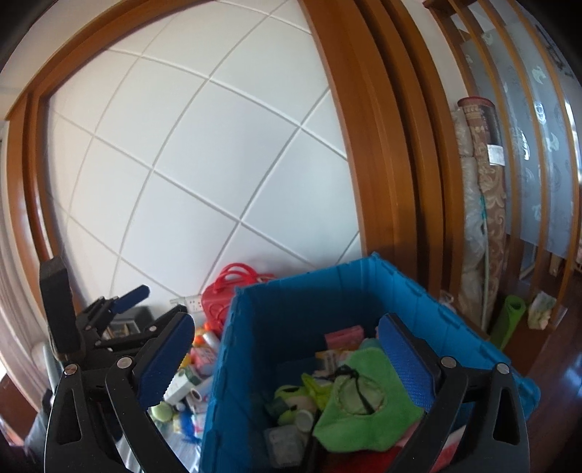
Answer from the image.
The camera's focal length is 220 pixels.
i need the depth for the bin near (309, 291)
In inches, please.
24.1 inches
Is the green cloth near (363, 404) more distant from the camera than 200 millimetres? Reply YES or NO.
YES
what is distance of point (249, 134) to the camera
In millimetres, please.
731 millimetres
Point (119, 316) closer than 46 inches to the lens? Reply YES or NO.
YES
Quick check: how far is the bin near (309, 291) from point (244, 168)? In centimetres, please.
48.5 centimetres
